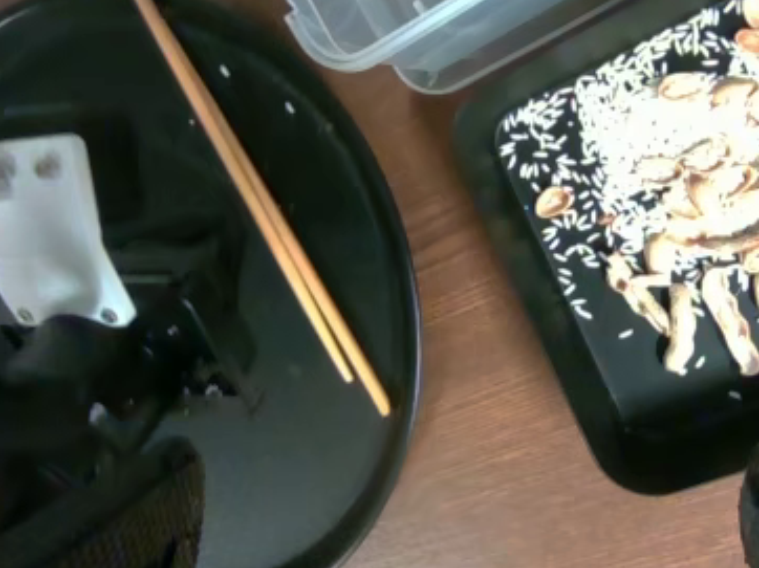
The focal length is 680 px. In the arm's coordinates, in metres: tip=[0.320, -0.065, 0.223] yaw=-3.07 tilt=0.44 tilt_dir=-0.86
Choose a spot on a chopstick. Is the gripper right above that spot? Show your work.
Chopstick: pixel (290, 256)
Spot straight below the gripper: (602, 266)
Offset right in the image ≈ -0.157 m
Offset up in the image ≈ -0.002 m
Image right, in the arm's axes = (cos(yaw), sin(yaw)) = (cos(-3.07), sin(-3.07)) = (-0.997, -0.072)
Image up, in the arm's axes = (-sin(yaw), cos(yaw)) = (0.072, -0.997)
Move = offset right · image right + offset up · image up = -0.157 · (-0.997, -0.072) + (-0.002) · (0.072, -0.997) = (0.156, 0.013) m
Target = tip + move = (0.320, -0.065) + (0.156, 0.013) = (0.476, -0.052) m
Distance to move = √(0.156² + 0.013²) = 0.157 m
Lined up (within 0.02 m)? 0.157 ≥ 0.02, so no
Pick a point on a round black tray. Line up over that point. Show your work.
Round black tray: pixel (57, 70)
Spot straight below the gripper: (602, 266)
Offset right in the image ≈ -0.310 m
Offset up in the image ≈ 0.098 m
Image right, in the arm's axes = (cos(yaw), sin(yaw)) = (cos(-3.07), sin(-3.07)) = (-0.997, -0.072)
Image up, in the arm's axes = (-sin(yaw), cos(yaw)) = (0.072, -0.997)
Move = offset right · image right + offset up · image up = -0.310 · (-0.997, -0.072) + 0.098 · (0.072, -0.997) = (0.316, -0.075) m
Target = tip + move = (0.320, -0.065) + (0.316, -0.075) = (0.636, -0.140) m
Distance to move = √(0.316² + (-0.075)²) = 0.325 m
Lined up to begin with (within 0.02 m)? 0.325 ≥ 0.02, so no
